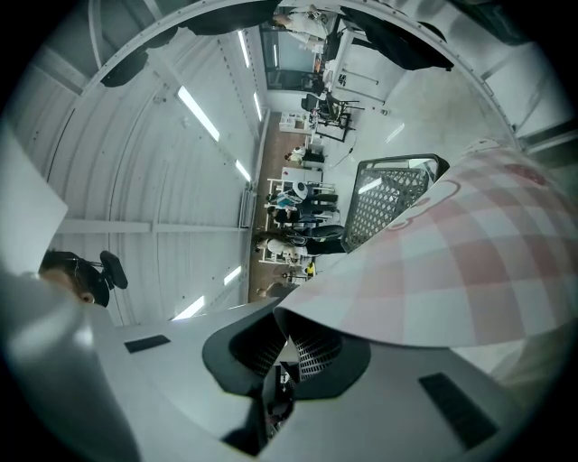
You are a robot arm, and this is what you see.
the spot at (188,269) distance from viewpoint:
236 cm
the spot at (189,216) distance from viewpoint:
233 cm
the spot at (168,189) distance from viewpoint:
172 cm
